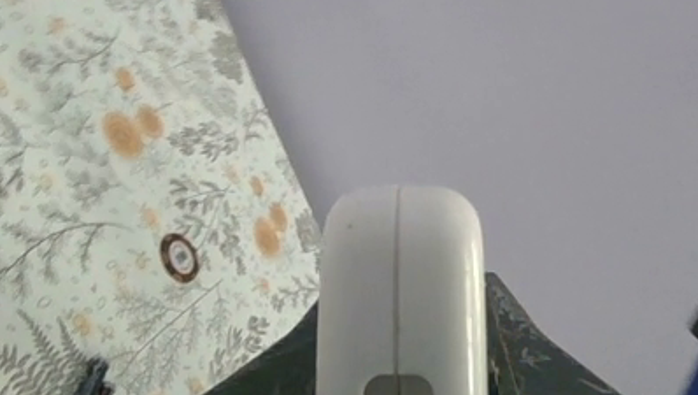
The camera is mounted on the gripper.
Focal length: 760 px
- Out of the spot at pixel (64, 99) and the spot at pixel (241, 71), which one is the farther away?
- the spot at pixel (241, 71)
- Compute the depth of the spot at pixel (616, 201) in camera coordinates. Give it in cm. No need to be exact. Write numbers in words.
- seventy-four centimetres
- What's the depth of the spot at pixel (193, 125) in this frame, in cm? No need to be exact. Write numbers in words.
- sixty-nine centimetres
